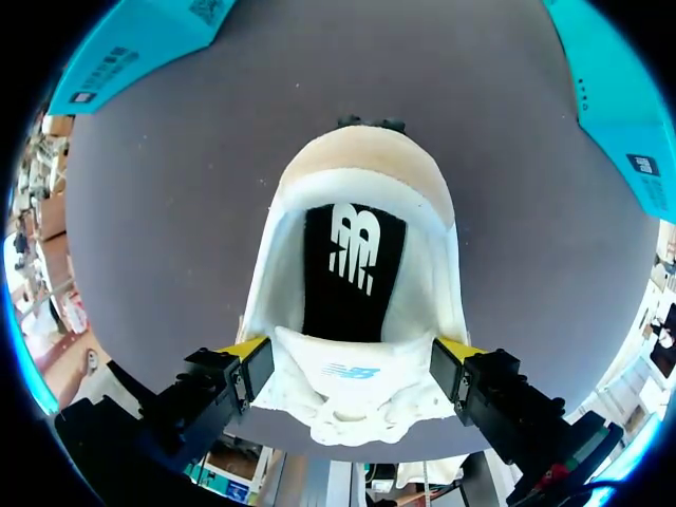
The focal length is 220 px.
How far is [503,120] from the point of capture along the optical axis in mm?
131

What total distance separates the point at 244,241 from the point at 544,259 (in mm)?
293

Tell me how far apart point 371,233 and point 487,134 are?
0.13m

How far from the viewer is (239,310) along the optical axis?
0.20 meters

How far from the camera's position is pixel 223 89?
5.08 inches

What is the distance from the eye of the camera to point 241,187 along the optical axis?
6.31 inches

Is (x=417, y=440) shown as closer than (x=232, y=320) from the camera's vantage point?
No

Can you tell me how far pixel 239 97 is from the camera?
133 mm

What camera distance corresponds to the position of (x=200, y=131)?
0.14 metres

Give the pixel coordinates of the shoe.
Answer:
(358, 181)

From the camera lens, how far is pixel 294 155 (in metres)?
0.15

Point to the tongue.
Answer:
(348,379)

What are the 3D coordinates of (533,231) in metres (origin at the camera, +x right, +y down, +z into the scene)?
(0.173, -0.027, 0.160)

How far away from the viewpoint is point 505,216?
15.8 centimetres

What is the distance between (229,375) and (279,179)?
14.1cm

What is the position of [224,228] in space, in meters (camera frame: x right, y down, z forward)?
(-0.113, -0.028, 0.172)

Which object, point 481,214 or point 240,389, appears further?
point 481,214

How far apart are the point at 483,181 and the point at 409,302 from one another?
0.386ft
